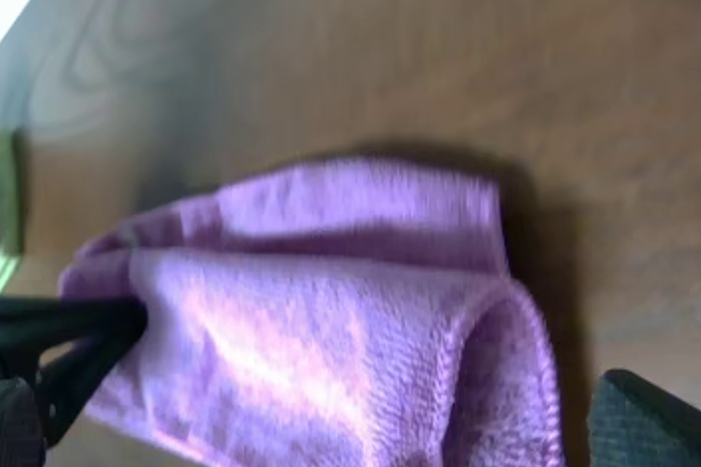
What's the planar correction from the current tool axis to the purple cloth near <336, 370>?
0.4 in to the right and 1.9 in down

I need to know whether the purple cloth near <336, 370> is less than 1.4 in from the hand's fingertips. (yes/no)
No

